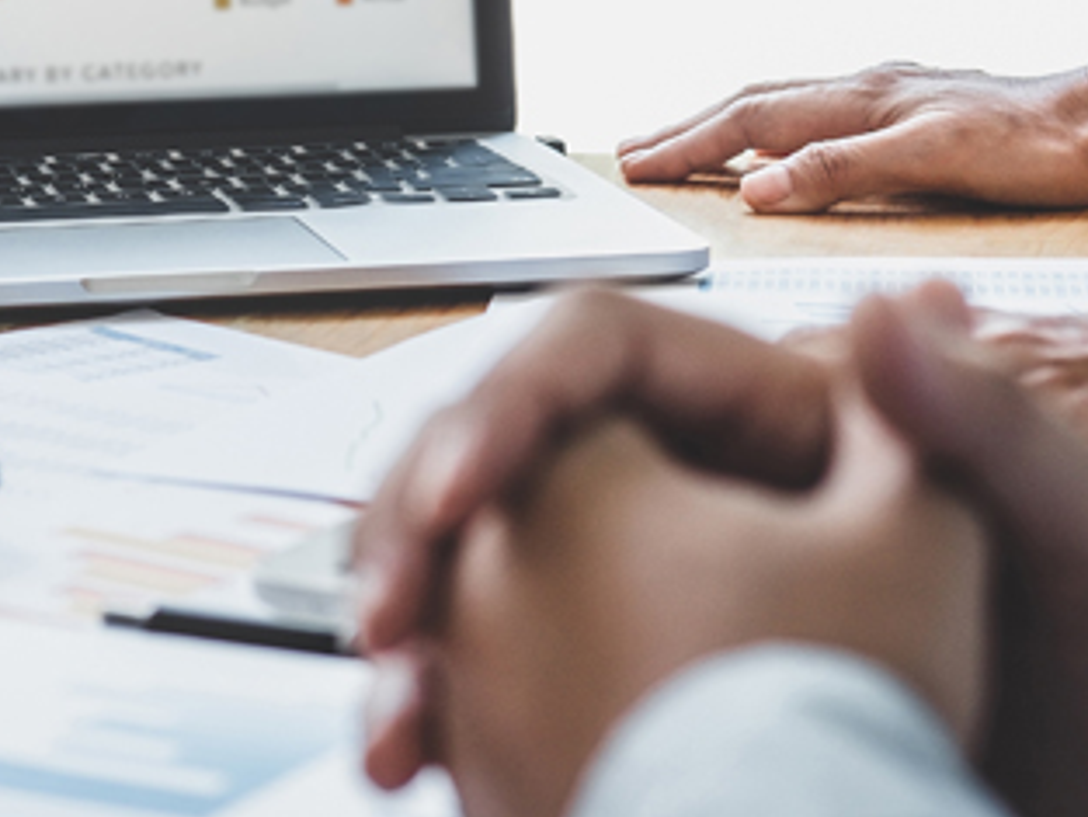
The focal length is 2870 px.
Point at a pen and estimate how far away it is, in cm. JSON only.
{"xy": [234, 631], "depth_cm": 60.1}
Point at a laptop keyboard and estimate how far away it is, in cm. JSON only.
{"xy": [74, 189], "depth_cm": 91.4}
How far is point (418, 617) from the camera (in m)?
0.512
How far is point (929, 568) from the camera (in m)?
0.499
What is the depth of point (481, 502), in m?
0.508
